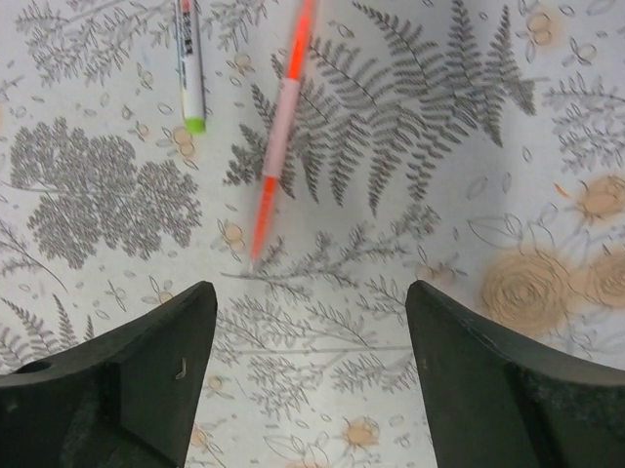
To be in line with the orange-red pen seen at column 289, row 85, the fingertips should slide 11 millimetres to the left.
